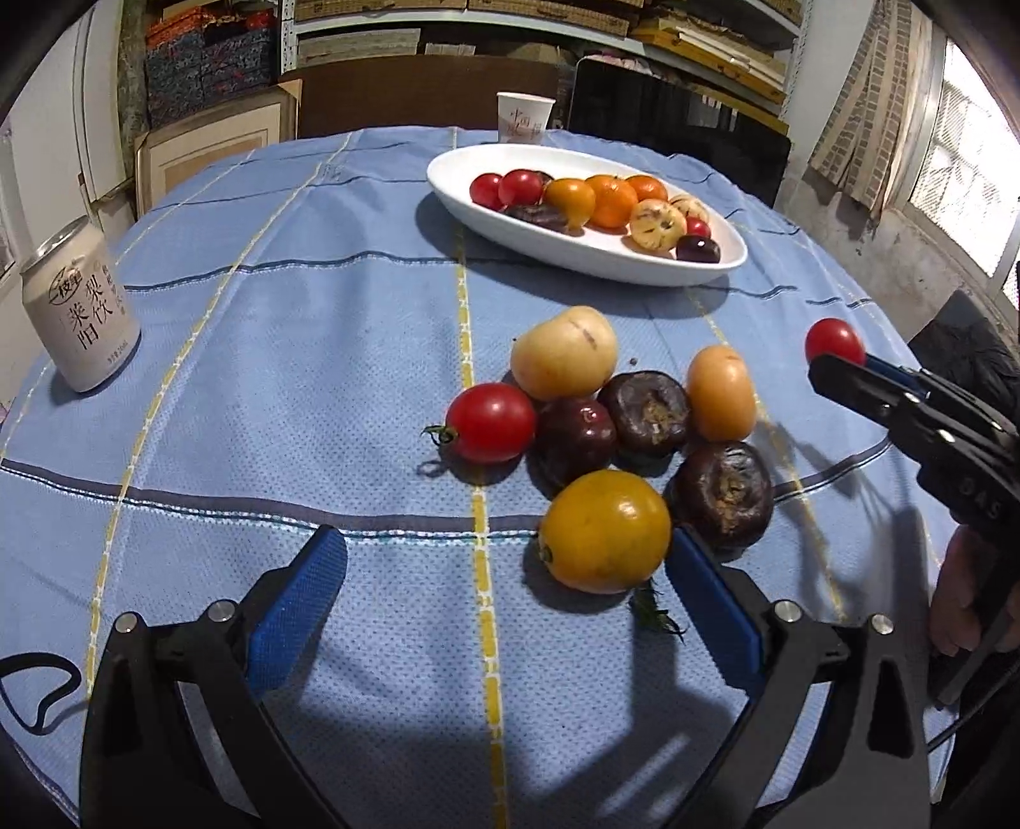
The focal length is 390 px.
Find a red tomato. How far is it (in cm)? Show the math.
Location: (490, 421)
Edges: (459, 455), (522, 391)
Span in the image = sqrt((522 - 459)**2 + (455 - 391)**2) = 90 px
Physical span ~ 3.0 cm
Depth = focal length * physical span / span in the image = 390 * 3.0 / 90 = 13.0 cm
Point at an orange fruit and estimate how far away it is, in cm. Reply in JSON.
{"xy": [614, 197], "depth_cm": 24.4}
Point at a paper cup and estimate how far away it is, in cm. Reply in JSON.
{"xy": [522, 116], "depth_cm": 36.6}
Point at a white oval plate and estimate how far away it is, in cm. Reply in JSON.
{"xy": [600, 254], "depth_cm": 18.5}
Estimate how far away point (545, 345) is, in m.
0.138
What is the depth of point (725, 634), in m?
0.068
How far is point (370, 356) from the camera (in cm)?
16.6
